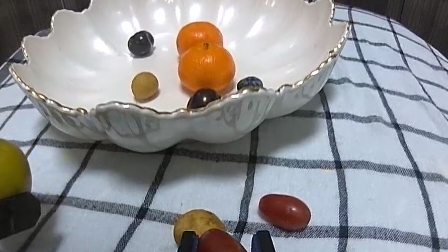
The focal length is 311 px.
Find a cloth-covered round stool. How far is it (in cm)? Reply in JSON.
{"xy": [446, 212], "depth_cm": 16.4}
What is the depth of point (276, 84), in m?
0.254
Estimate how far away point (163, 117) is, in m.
0.150
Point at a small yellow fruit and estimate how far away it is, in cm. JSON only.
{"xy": [199, 221], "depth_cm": 15.2}
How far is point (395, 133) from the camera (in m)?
0.219
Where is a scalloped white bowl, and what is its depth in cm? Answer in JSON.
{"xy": [101, 117], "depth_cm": 14.8}
